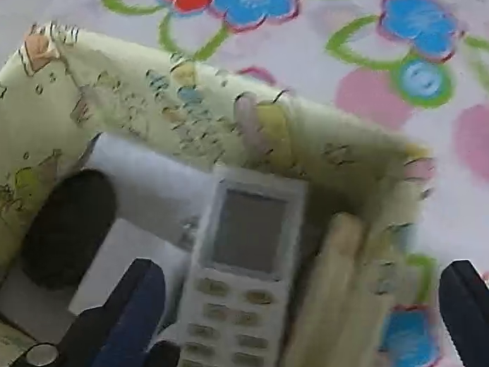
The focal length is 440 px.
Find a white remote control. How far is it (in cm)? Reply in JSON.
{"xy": [227, 329], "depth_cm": 16.5}
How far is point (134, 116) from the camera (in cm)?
21.5
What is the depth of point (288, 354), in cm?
15.9
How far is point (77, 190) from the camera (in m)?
0.22
